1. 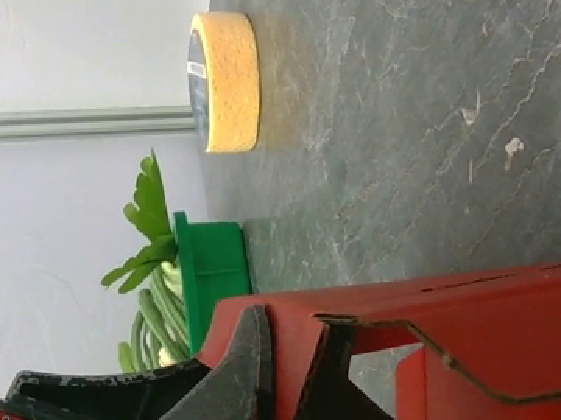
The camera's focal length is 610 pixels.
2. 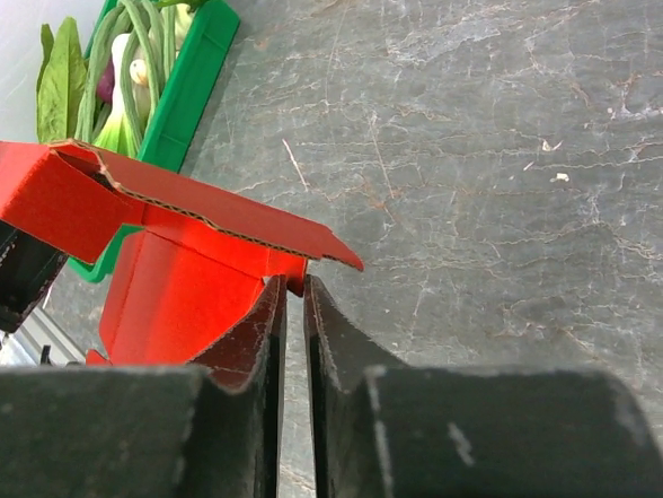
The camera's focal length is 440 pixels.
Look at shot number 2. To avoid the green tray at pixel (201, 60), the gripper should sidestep right.
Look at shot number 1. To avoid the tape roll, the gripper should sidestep right.
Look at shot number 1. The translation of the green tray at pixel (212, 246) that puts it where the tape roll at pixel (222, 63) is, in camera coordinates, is 0.020 m right, 0.131 m up and 0.113 m back.
